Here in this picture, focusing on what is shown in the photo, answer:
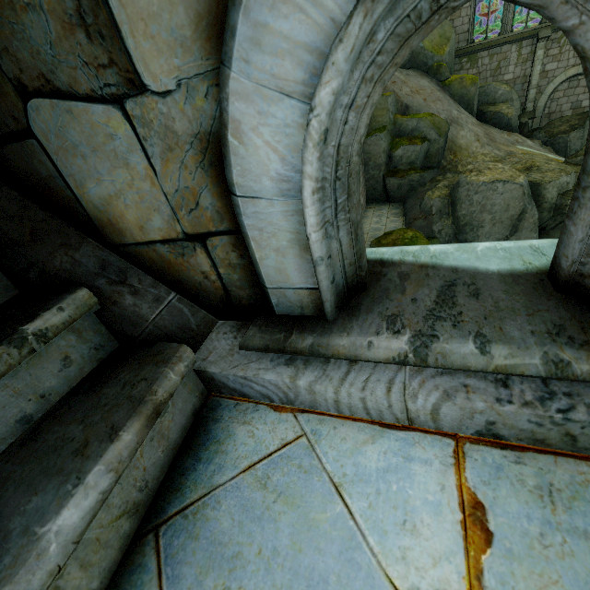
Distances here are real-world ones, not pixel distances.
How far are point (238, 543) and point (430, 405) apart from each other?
0.64 metres

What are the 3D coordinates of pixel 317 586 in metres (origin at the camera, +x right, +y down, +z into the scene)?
(0.05, 0.67, 0.68)

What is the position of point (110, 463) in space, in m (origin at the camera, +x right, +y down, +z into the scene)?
(-0.49, 0.45, 0.78)

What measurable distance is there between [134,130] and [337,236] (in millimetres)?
739

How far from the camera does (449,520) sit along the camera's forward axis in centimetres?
72

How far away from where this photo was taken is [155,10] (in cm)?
73

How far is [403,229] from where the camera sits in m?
12.6

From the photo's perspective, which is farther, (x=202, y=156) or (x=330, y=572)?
(x=202, y=156)

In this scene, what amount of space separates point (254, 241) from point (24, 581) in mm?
966

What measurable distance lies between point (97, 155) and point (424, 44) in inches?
949

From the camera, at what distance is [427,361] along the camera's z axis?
0.89 metres

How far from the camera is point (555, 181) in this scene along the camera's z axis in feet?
37.8

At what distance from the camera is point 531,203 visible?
11711 mm

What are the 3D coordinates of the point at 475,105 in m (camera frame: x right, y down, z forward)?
(11.08, -11.65, 18.14)

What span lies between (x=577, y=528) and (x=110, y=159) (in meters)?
1.67

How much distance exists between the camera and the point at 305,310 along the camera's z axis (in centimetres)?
115

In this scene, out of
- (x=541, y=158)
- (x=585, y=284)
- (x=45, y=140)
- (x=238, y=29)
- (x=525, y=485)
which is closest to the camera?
(x=238, y=29)

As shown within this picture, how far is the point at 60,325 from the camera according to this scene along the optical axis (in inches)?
38.8

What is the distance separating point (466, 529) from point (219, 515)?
2.10ft

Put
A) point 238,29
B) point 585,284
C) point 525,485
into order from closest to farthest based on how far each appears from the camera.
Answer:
point 238,29 → point 525,485 → point 585,284

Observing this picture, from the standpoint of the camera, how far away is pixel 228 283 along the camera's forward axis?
126cm

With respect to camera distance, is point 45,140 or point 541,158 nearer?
point 45,140

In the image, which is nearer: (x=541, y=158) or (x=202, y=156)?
(x=202, y=156)
